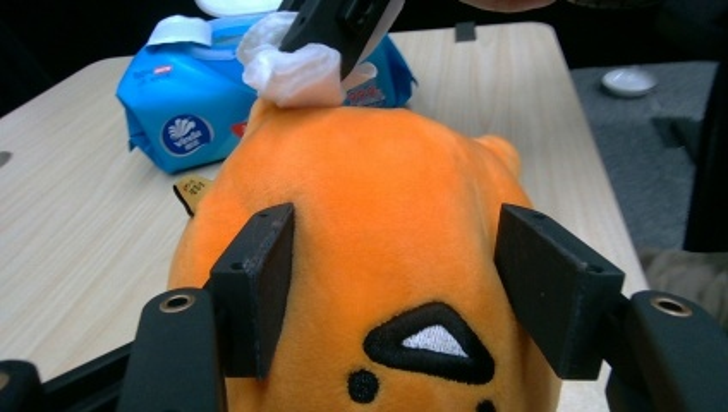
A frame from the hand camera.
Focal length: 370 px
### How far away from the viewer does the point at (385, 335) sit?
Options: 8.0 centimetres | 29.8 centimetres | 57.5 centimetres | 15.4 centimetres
8.0 centimetres

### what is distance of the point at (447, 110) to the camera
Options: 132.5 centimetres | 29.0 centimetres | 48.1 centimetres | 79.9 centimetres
29.0 centimetres

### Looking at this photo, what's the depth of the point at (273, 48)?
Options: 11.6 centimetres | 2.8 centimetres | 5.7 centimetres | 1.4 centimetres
11.6 centimetres

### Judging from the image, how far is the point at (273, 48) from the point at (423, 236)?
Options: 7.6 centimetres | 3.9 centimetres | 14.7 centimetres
7.6 centimetres

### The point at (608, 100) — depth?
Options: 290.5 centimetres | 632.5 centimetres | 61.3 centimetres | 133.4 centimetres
133.4 centimetres

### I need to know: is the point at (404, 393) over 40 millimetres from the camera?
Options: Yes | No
Yes

